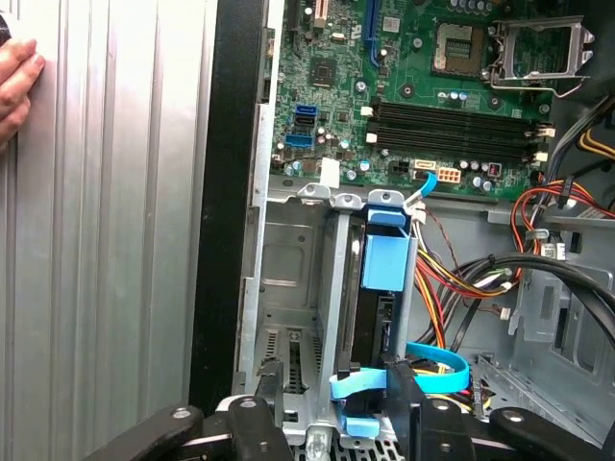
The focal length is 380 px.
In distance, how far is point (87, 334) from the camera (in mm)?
344

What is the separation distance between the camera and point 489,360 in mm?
350

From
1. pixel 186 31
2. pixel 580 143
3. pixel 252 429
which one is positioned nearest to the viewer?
pixel 252 429

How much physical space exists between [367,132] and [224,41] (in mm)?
169

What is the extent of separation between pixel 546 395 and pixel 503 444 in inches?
9.95

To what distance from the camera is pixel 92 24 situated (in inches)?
12.56

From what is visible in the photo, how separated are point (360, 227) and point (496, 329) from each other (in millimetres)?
240

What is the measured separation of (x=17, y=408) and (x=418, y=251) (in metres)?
0.385

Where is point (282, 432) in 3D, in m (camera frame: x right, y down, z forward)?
(-0.006, 0.048, 0.091)

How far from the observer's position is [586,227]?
0.270 m

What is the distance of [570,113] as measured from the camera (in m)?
0.334

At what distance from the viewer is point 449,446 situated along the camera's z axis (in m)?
0.085

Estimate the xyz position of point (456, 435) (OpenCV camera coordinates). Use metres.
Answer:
(0.035, 0.047, 0.089)

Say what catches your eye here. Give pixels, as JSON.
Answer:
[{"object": "light blue cable", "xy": [444, 382]}]

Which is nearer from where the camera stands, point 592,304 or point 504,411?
point 504,411

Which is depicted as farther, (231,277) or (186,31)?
(186,31)

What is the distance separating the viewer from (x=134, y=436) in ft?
0.294

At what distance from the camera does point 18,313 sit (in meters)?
0.339
